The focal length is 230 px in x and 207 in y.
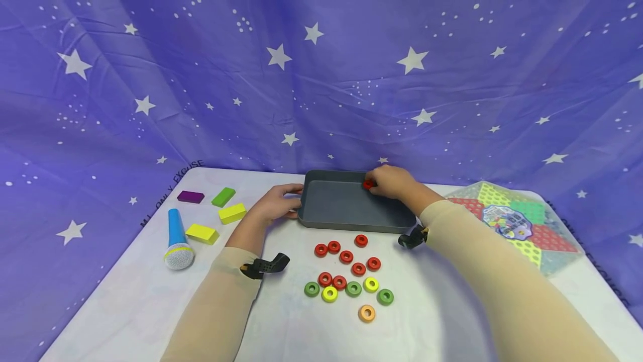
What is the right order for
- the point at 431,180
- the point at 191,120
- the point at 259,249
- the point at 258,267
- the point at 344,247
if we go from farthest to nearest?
the point at 431,180
the point at 191,120
the point at 344,247
the point at 259,249
the point at 258,267

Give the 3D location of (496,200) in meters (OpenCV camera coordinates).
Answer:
(0.450, 0.056, 0.589)

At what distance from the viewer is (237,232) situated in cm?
43.2

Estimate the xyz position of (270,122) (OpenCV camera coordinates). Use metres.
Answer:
(-0.118, -0.153, 0.542)

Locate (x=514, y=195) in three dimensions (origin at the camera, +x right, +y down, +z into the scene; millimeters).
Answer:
(508, 40, 601)

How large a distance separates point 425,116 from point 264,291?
0.504 meters

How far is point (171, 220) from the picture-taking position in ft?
1.771

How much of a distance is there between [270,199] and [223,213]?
5.36 inches

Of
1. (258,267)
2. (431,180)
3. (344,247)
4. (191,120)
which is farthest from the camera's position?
(431,180)

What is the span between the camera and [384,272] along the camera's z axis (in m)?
0.468

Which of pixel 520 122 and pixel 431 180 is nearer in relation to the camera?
pixel 520 122

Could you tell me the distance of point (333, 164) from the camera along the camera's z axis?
63.8 cm

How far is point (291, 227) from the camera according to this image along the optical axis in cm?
54.0

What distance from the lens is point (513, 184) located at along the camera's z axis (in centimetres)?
62.3

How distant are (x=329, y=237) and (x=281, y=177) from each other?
25.1 cm

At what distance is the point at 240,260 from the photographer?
39.5 cm

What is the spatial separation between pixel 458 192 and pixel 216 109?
649 millimetres

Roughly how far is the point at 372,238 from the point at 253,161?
1.337 ft

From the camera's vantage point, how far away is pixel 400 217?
21.95 inches

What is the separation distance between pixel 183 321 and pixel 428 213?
0.435 metres

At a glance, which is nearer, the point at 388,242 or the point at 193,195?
the point at 388,242

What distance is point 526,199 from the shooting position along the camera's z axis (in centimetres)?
59.2
